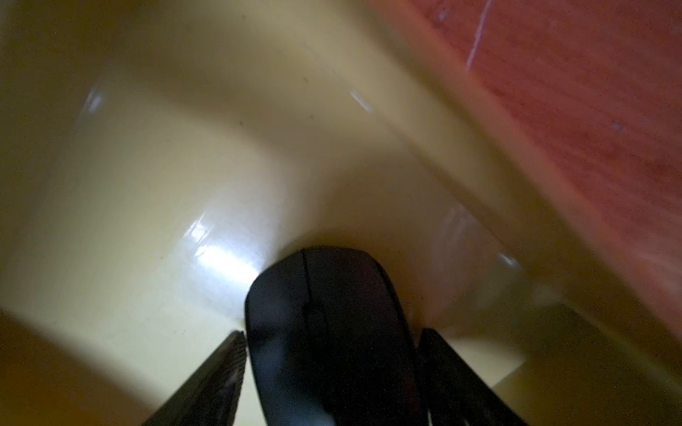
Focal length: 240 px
Is it more than 0.06 metres from the camera to the yellow drawer near (x=147, y=185)? Answer: Yes
I want to know how far the spot at (x=53, y=379) is from the camera. Use m. Answer: Estimated at 0.112 metres.
What is the depth value of the spot at (x=161, y=255) (m)? Answer: I'd say 0.098 metres.
How far do you reckon the yellow drawer near (x=147, y=185) is from the spot at (x=161, y=255) (m)? Answer: Around 0.027 metres.
depth from camera for the spot at (x=617, y=15)
Use m. Answer: The spot at (x=617, y=15) sits about 0.074 metres away.
Camera-to-spot at (x=365, y=91) range (m)? Answer: The camera is 0.081 metres from the spot at (x=365, y=91).
how far is it the spot at (x=617, y=15) to the spot at (x=310, y=102)
Use m. Answer: It comes to 0.099 metres.
